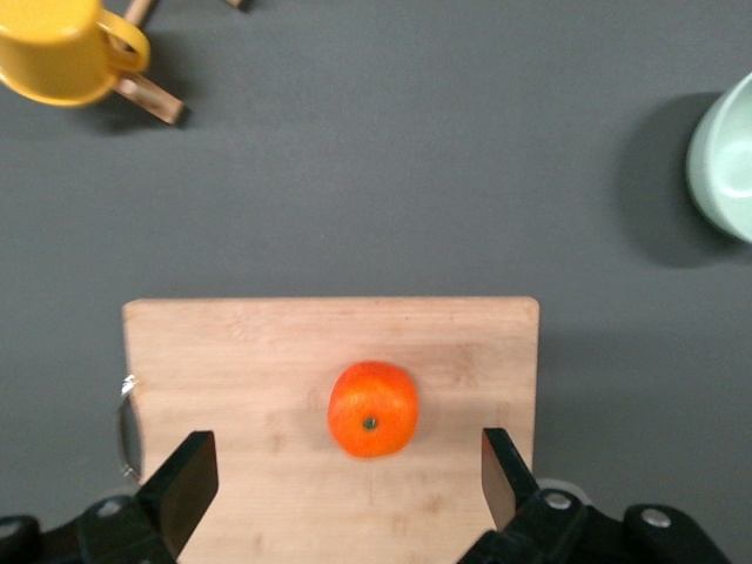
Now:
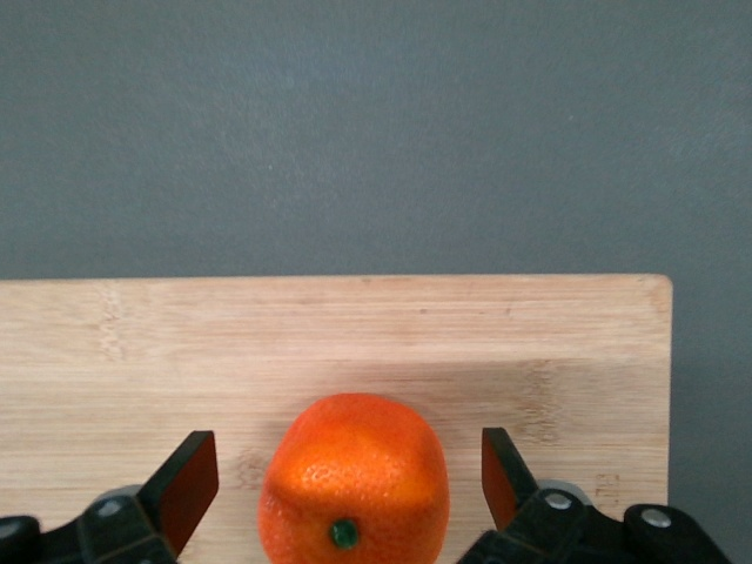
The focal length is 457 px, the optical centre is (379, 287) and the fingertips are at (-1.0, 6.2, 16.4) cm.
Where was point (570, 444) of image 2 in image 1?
[483, 387]
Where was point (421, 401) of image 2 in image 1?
[404, 364]
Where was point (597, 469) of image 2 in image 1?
[497, 400]
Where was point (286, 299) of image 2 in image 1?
[333, 311]
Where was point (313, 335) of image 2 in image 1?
[347, 331]
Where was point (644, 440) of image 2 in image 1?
[522, 385]
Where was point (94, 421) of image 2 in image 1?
[229, 375]
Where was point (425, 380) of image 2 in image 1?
[407, 353]
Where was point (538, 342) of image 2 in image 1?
[467, 334]
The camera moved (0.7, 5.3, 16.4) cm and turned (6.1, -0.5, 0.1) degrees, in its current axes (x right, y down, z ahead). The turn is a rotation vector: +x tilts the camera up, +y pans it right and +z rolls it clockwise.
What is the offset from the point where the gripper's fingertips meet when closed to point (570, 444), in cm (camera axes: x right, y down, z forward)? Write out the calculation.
Same point in image 1: (483, 387)
Lens distortion: small
Without the rotation = (483, 387) rotated by (-6.1, 0.5, -0.1) degrees = (491, 439)
Parallax in x = 491 - 570 = -79 px
Pixels from centre = 491 - 379 = 112 px
Depth = (focal length * move right - pixels from centre * move ahead) / parallax = (457 * 0.7 - 112 * 16.4) / (-79) = (319.9 - 1836.8) / (-79) = -1516.9 / (-79) = 19.2 cm
Right of the camera = (x - centre x) * depth / focal length = (570 - 379) * 19.2 / 457 = 8.0 cm
Down from the camera = (y - centre y) * depth / focal length = (444 - 287) * 19.2 / 457 = 6.6 cm
From the fingertips = (right, down, depth) - fingertips = (8.0, 6.6, 19.2) - (-1.0, 6.2, 16.4) = (9.0, 0.4, 2.8) cm
Between the fingers? no
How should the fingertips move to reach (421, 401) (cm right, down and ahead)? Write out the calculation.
Same point in image 1: (404, 364)
Lens distortion: small, but there's too little parallax to triangulate reliably
Estimated depth ≈ 19.4 cm
Right of the camera = (x - centre x) * depth / focal length = (421 - 379) * 19.4 / 457 = 1.8 cm
Down from the camera = (y - centre y) * depth / focal length = (401 - 287) * 19.4 / 457 = 4.8 cm
From the fingertips = (right, down, depth) - fingertips = (1.8, 4.8, 19.4) - (-1.0, 6.2, 16.4) = (2.8, -1.4, 3.0) cm
Between the fingers? no
